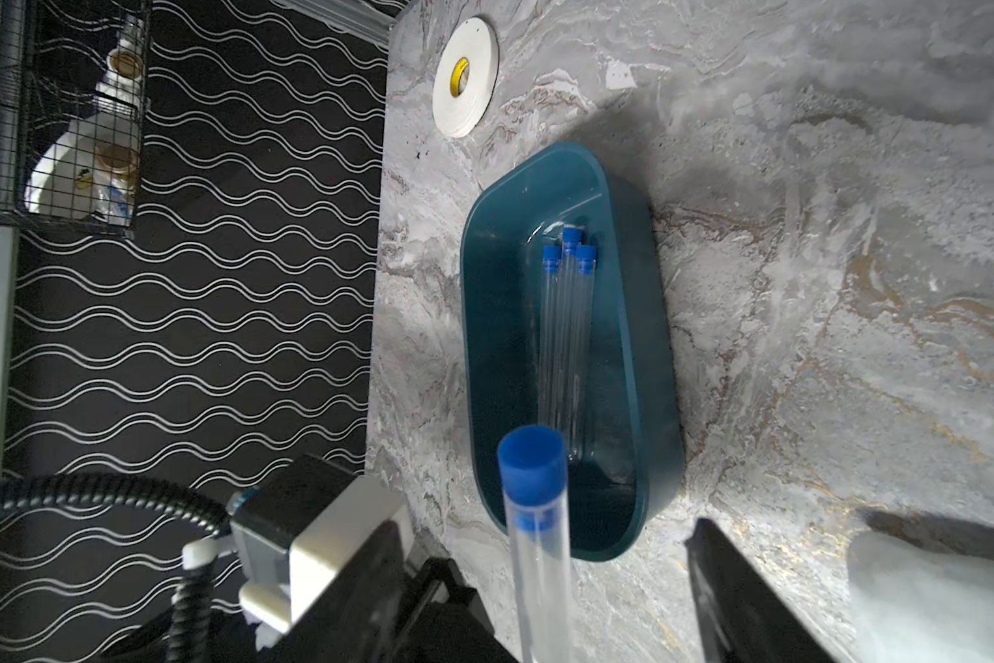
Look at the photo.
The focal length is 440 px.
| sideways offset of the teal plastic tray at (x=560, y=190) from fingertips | Right: 7 mm. |
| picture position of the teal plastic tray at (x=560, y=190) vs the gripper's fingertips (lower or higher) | Higher. |
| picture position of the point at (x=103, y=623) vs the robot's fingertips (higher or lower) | Lower. |
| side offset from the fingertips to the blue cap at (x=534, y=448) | Left: 4 mm. |
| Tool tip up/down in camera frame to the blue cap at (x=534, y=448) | Up. |
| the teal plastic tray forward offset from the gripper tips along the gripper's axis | 281 mm. |
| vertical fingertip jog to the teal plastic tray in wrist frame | Up: 5 mm. |
